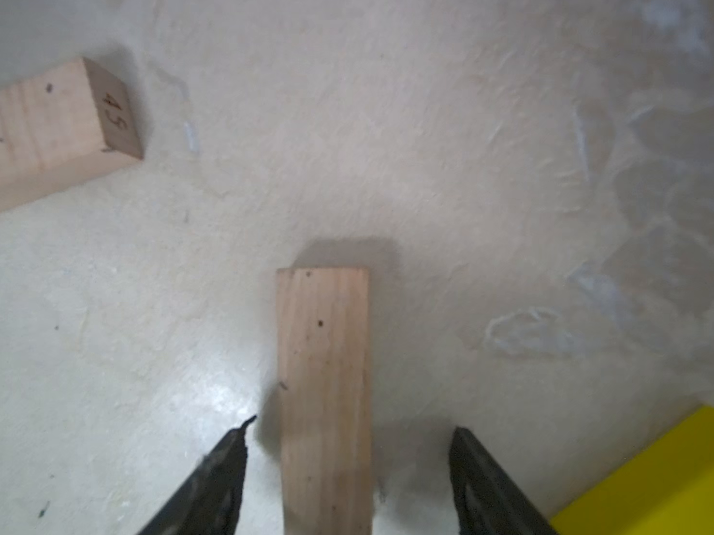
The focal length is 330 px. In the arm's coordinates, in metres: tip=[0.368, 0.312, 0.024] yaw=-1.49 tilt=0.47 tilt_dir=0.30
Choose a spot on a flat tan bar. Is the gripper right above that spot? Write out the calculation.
Flat tan bar: pixel (323, 373)
Spot straight below the gripper: (344, 453)
Error right in the image ~ -0.004 m
Error up in the image ~ 0.024 m
Image right, in the arm's axes = (cos(yaw), sin(yaw)) = (cos(-1.49), sin(-1.49)) = (0.081, -0.997)
Image up, in the arm's axes = (-sin(yaw), cos(yaw)) = (0.997, 0.081)
Move = error right * image right + error up * image up = -0.004 * (0.081, -0.997) + 0.024 * (0.997, 0.081) = (0.024, 0.006) m
Goal = tip + move = (0.368, 0.312) + (0.024, 0.006) = (0.392, 0.318) m
Length of the move = sqrt(0.024**2 + 0.006**2) = 0.025 m
Lined up (within 0.02 m)? 0.025 >= 0.02, so no
